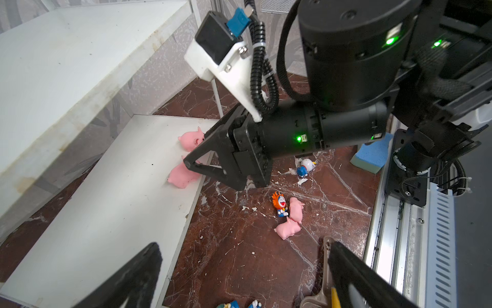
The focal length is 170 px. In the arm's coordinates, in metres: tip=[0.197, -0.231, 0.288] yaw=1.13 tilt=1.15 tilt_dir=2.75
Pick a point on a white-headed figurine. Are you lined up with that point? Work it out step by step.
White-headed figurine: at (306, 166)
Spot straight below the gripper: (259, 287)
Offset right in the image: about 0.128 m
Offset up in the image: about 0.218 m
Image right, in the arm's axes = (cos(yaw), sin(yaw)) = (cos(1.13), sin(1.13)) = (0.427, 0.904)
Image up, in the arm's axes = (-sin(yaw), cos(yaw)) = (-0.904, 0.427)
Move = offset right * image right + offset up * image up = 0.128 * (0.427, 0.904) + 0.218 * (-0.904, 0.427) = (-0.142, 0.209) m
Target = tip + move = (0.197, -0.231) + (-0.142, 0.209) = (0.055, -0.022) m
Length of the move = sqrt((-0.142)^2 + 0.209^2) = 0.253 m
Lined up (within 0.02 m)? 0.253 >= 0.02, so no
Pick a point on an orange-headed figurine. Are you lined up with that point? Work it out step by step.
Orange-headed figurine: at (279, 203)
Spot straight below the gripper: (259, 287)
Offset right in the image: about 0.052 m
Offset up in the image: about 0.134 m
Image right, in the arm's axes = (cos(yaw), sin(yaw)) = (cos(1.13), sin(1.13)) = (0.427, 0.904)
Image up, in the arm's axes = (-sin(yaw), cos(yaw)) = (-0.904, 0.427)
Move = offset right * image right + offset up * image up = 0.052 * (0.427, 0.904) + 0.134 * (-0.904, 0.427) = (-0.099, 0.104) m
Target = tip + move = (0.197, -0.231) + (-0.099, 0.104) = (0.098, -0.127) m
Length of the move = sqrt((-0.099)^2 + 0.104^2) = 0.144 m
Lined up (within 0.02 m)? 0.144 >= 0.02, so no
